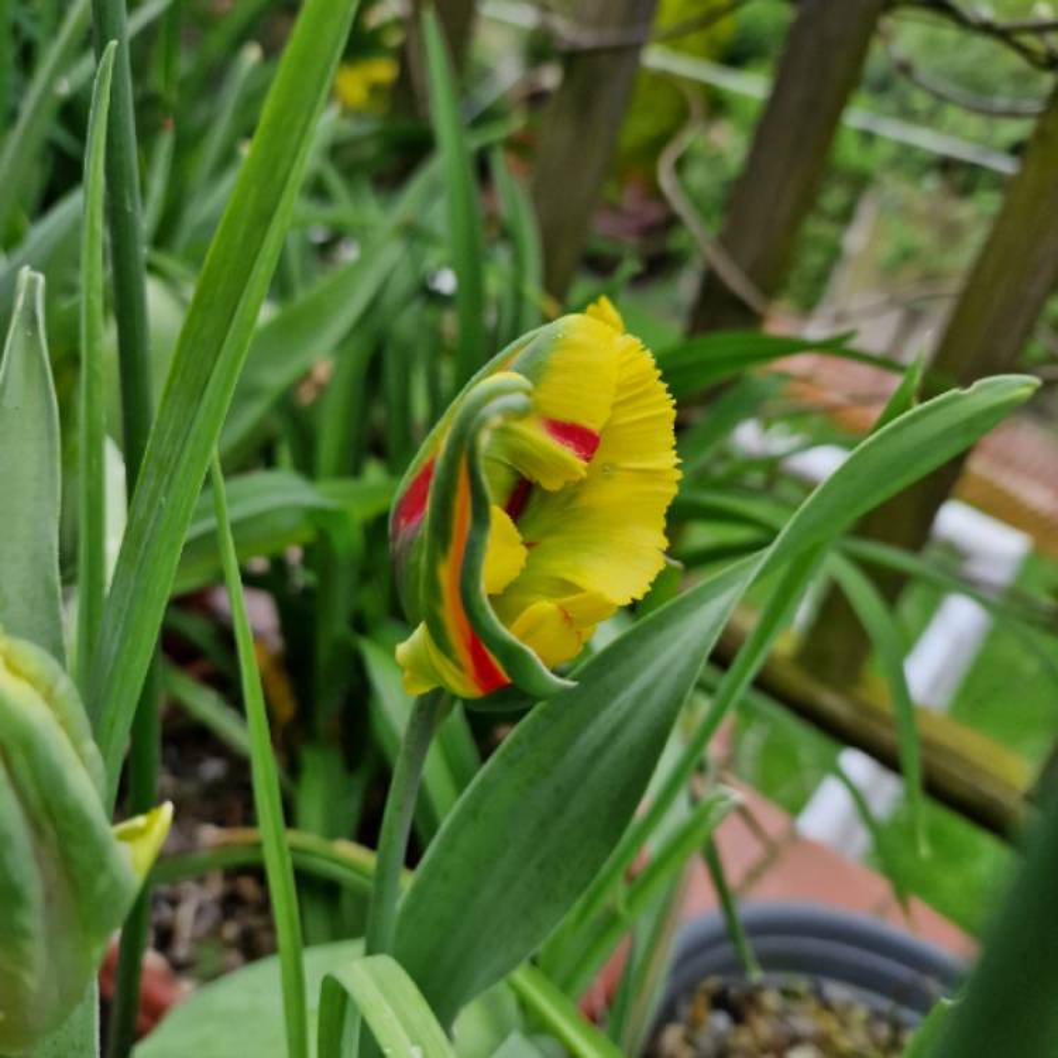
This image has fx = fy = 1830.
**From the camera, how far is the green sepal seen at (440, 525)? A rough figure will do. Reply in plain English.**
The green sepal seen at (440, 525) sits about 0.30 meters away.

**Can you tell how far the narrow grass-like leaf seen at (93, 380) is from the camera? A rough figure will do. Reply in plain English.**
Estimated at 0.38 meters.

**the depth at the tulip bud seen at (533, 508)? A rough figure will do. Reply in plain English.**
It's about 0.33 meters away.

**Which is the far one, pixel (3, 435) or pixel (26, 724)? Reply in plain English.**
Pixel (3, 435) is deeper.

